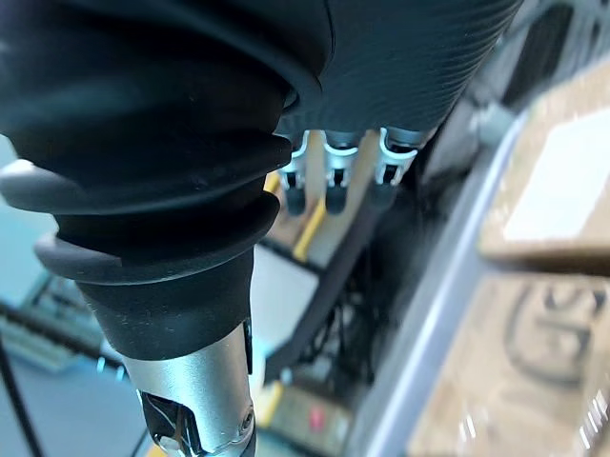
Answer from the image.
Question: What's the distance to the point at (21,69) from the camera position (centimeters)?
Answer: About 3.7 cm

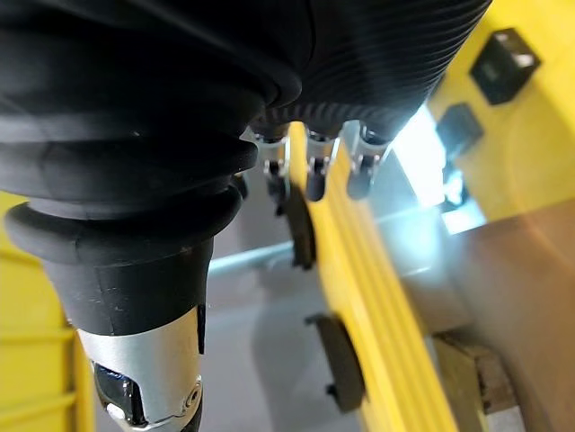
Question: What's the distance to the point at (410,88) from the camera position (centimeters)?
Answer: About 8.4 cm

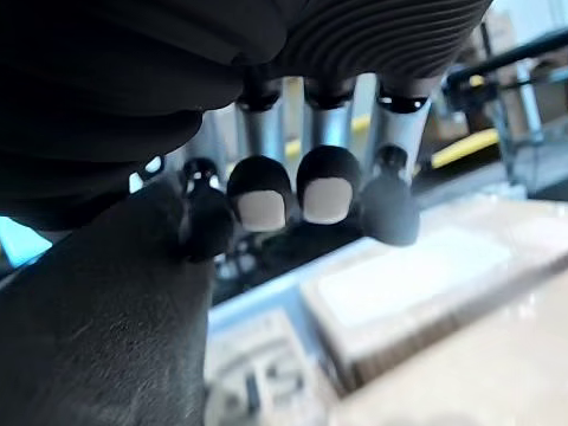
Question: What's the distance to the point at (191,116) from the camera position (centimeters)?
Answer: About 7.4 cm

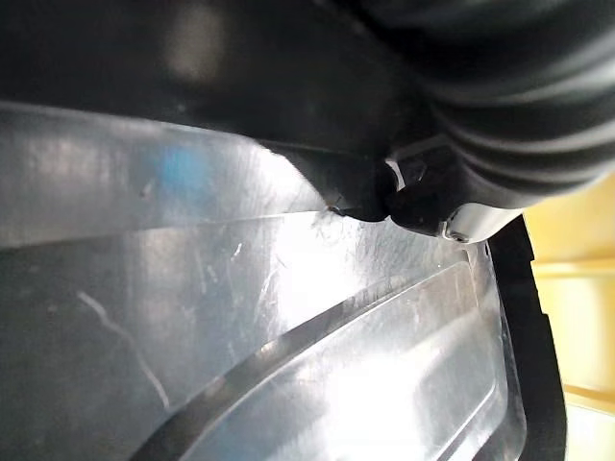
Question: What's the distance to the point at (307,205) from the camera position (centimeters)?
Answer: About 8.8 cm

